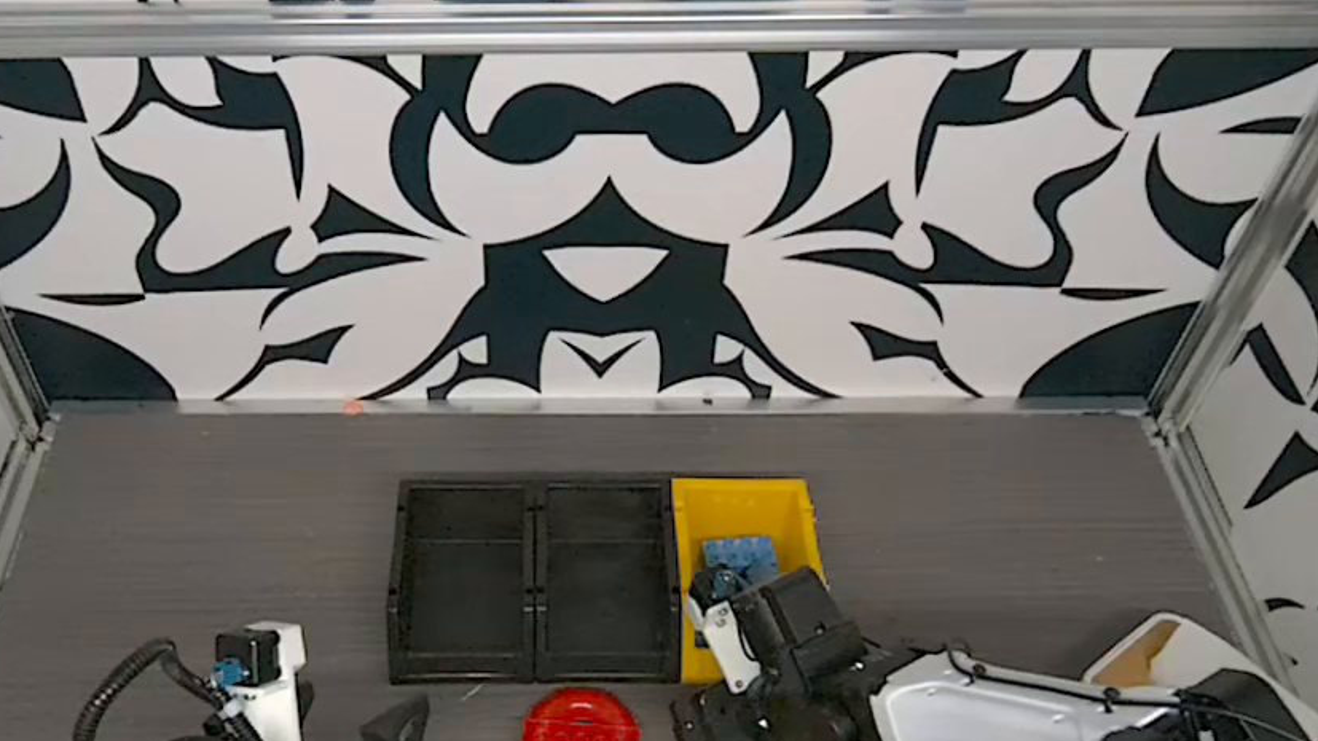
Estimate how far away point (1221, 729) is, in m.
0.56
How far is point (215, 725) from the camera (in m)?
0.79
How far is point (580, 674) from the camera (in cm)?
100.6
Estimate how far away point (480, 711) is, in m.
1.02
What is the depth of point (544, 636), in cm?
99.6
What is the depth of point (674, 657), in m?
0.99
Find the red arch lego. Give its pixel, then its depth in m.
(580, 730), 0.983 m
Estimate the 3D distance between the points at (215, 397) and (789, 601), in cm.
73.1
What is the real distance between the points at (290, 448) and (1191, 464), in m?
0.94
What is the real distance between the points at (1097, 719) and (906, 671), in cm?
15.0
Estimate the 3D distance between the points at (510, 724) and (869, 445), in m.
0.50
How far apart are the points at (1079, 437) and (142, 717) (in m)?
1.02
